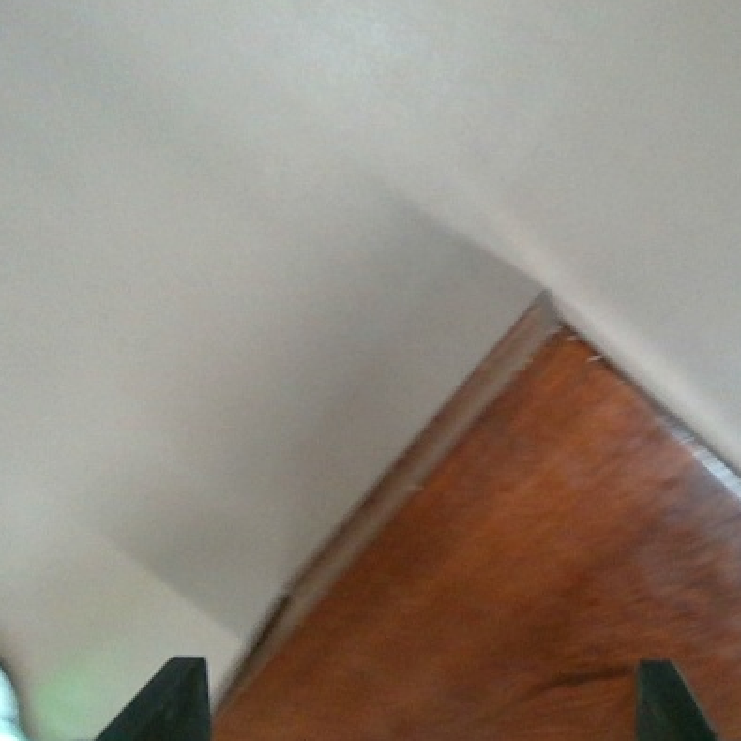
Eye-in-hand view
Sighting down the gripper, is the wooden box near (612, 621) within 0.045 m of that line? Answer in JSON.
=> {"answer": false}
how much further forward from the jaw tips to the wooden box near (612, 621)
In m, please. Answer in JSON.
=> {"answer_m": 0.221}
